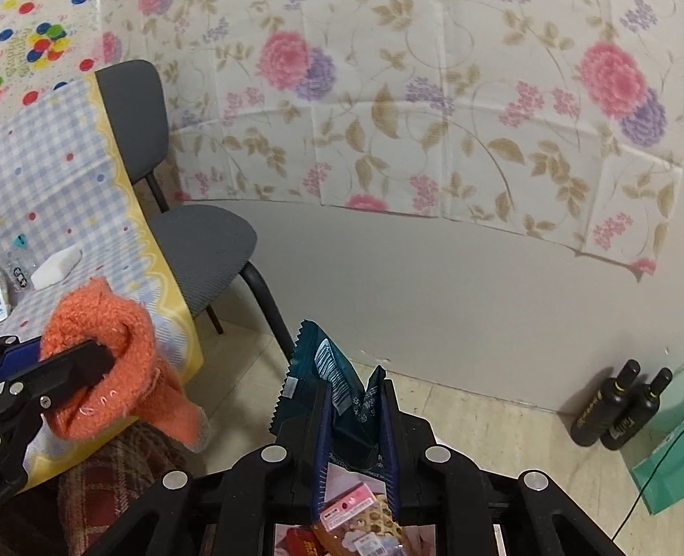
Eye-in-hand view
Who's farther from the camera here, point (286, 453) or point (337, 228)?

point (337, 228)

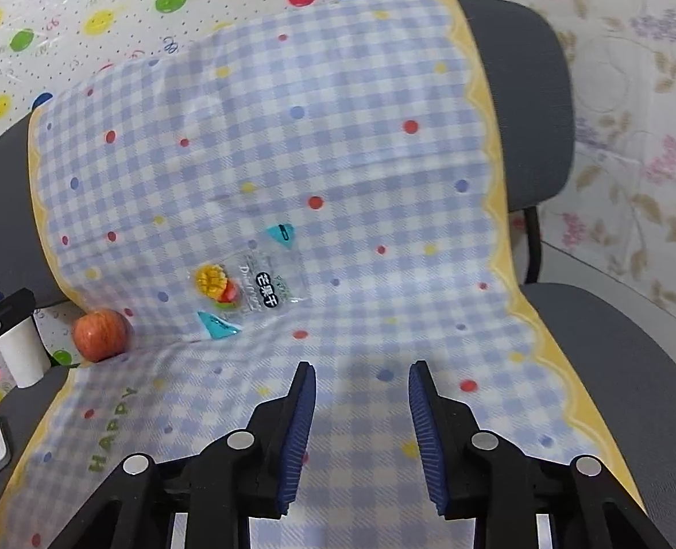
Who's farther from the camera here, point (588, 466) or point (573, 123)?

point (573, 123)

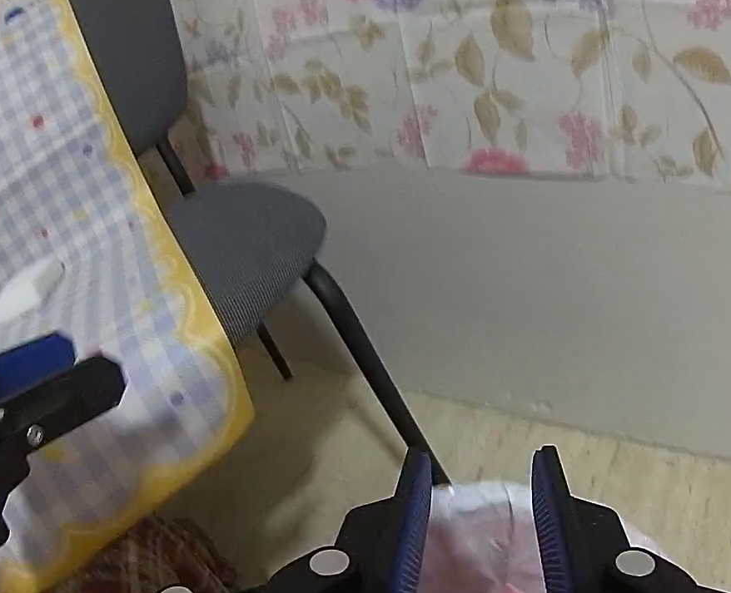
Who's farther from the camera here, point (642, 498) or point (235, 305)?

point (642, 498)

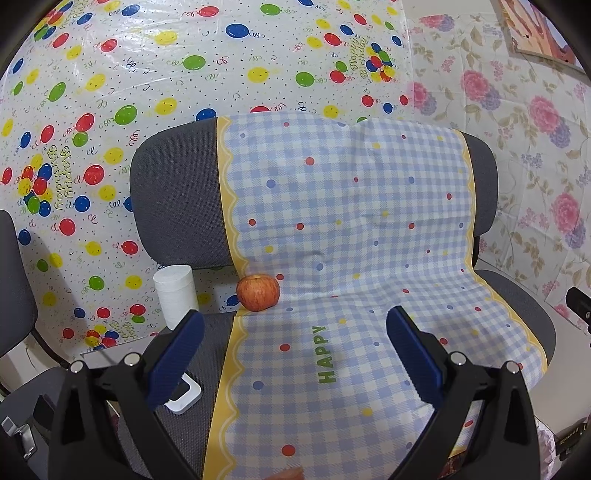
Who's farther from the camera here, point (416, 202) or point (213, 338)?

point (416, 202)

